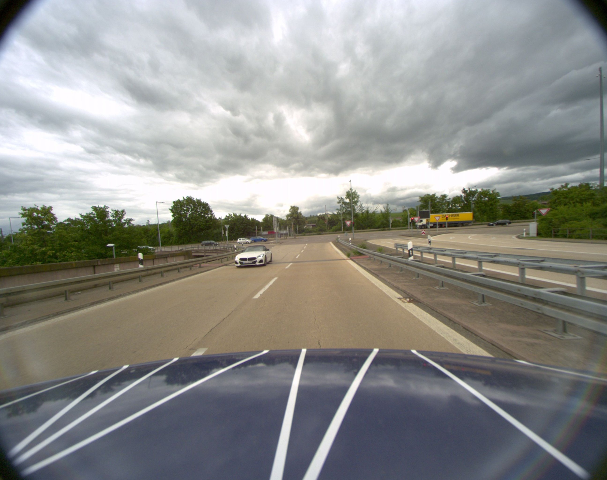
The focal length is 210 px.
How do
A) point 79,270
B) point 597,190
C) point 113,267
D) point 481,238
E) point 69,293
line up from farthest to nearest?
point 597,190 → point 481,238 → point 113,267 → point 79,270 → point 69,293

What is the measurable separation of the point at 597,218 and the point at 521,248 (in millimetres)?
17375

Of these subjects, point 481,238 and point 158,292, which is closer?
point 158,292

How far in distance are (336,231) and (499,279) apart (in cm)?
6245

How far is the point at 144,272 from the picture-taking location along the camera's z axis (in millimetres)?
8418

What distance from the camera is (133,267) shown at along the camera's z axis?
9.53 metres

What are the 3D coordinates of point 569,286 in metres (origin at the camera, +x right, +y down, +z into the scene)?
(6.65, 1.09, 5.35)

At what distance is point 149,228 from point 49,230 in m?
57.5

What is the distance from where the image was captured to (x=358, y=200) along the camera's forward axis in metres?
66.0

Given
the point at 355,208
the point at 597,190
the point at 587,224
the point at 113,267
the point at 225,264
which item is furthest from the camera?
the point at 355,208

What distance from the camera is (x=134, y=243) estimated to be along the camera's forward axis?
33.9 meters

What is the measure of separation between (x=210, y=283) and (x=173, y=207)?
244 feet

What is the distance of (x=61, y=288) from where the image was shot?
218 inches

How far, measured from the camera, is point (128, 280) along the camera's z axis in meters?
7.65

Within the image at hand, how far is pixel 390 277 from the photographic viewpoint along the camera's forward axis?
7.72 meters

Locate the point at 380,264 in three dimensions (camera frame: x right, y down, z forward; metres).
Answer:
(3.82, 1.13, 10.79)

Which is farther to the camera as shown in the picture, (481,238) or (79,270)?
(481,238)

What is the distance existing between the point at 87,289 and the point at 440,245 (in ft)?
74.6

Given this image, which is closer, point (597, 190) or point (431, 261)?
point (431, 261)

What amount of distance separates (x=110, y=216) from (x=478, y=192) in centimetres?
8627

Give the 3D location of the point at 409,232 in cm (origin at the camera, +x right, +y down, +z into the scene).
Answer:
(2290, -207, 4636)

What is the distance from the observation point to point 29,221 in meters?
23.7

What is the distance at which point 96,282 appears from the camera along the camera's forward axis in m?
6.49
